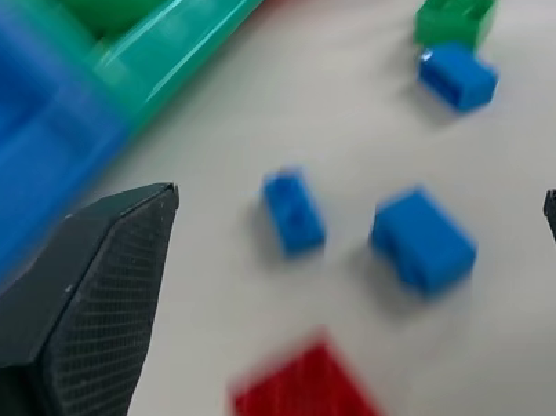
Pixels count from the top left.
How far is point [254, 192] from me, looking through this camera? 21.6 cm
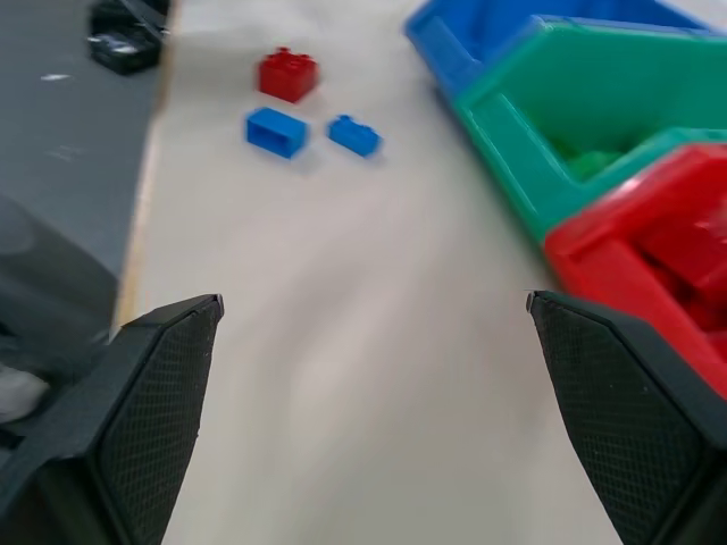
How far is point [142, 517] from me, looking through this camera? 6.3 cm
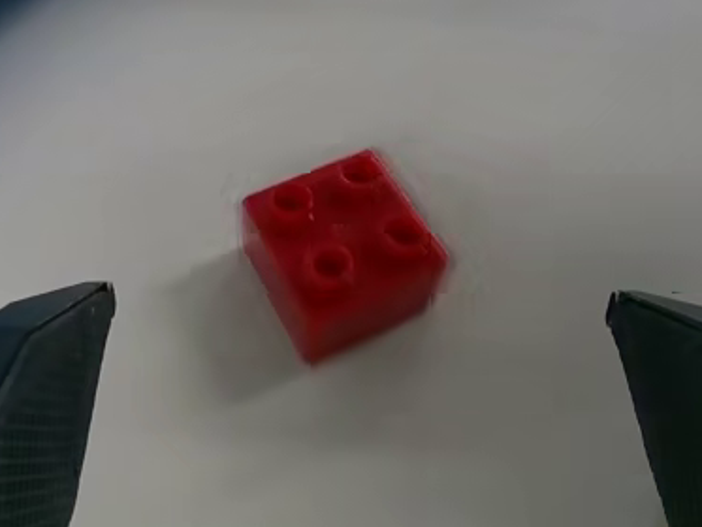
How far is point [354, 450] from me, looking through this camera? 13.6 cm
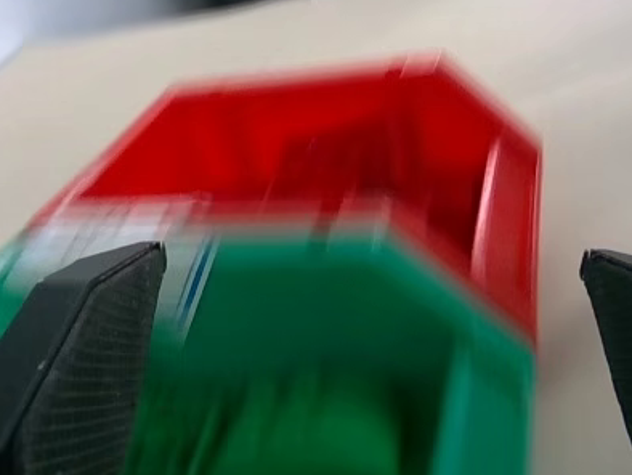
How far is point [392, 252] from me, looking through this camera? 18.0 cm
